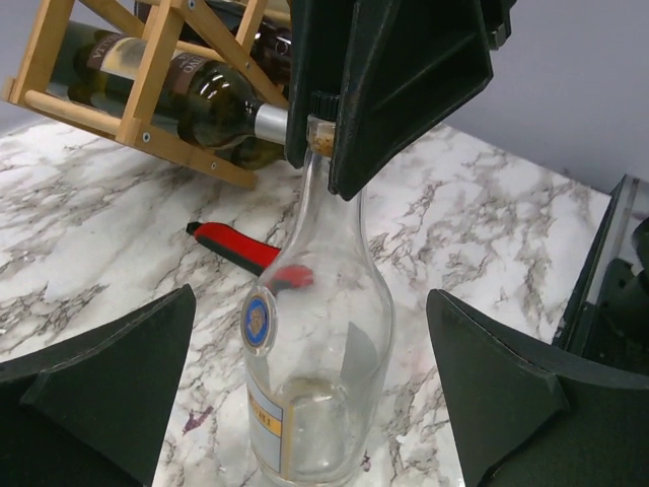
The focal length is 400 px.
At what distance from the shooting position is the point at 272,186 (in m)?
0.520

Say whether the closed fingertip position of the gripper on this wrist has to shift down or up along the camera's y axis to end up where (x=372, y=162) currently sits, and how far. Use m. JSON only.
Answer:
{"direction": "up", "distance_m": 0.055}

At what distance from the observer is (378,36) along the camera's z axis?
0.443ft

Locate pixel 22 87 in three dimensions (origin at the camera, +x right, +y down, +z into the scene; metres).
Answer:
(-0.240, -0.126, 0.310)

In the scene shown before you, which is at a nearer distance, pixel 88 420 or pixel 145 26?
pixel 88 420

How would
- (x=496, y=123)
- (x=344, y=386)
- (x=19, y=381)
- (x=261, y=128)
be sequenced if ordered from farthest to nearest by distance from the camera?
(x=496, y=123)
(x=261, y=128)
(x=344, y=386)
(x=19, y=381)

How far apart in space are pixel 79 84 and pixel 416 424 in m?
0.414

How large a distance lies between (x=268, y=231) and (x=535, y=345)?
392 mm

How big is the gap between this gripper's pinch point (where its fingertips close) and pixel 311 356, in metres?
0.053

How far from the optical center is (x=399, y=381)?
35.3cm

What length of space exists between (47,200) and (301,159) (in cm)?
42.3

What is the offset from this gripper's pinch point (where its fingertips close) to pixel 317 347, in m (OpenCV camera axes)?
(0.002, 0.028, 0.041)

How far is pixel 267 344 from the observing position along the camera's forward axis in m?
0.190

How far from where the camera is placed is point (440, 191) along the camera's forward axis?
0.548 metres

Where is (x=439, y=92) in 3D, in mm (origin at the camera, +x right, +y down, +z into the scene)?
(47, -66, 168)

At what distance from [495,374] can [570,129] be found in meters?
0.659

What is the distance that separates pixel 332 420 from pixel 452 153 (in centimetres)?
50.2

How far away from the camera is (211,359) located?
35.0cm

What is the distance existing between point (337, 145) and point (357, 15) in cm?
4.6

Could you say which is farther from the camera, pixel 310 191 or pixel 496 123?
pixel 496 123

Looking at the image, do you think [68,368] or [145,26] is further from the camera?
[145,26]

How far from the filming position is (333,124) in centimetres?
16.4

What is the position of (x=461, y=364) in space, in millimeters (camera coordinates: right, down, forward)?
(38, 33, 111)

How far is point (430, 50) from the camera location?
154 mm

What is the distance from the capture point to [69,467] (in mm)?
77

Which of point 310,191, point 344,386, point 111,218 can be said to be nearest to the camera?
point 310,191

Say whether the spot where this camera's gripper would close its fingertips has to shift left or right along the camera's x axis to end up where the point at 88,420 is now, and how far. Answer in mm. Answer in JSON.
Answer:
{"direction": "left", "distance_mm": 43}
